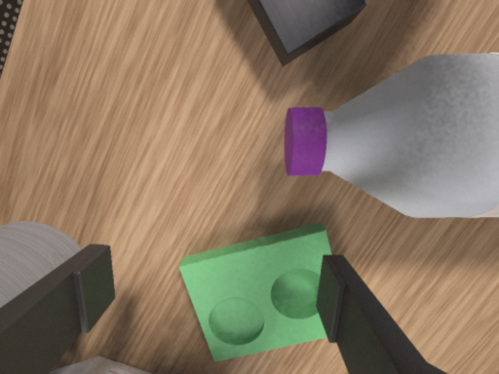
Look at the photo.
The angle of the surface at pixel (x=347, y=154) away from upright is 55 deg.
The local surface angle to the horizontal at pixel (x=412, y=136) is 31 deg.
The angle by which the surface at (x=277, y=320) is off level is 0 deg.
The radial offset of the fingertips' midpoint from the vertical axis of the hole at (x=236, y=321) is 6 cm.
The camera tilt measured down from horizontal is 77 deg.
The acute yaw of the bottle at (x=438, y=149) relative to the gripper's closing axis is 4 deg.
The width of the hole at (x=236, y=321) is 4 cm.
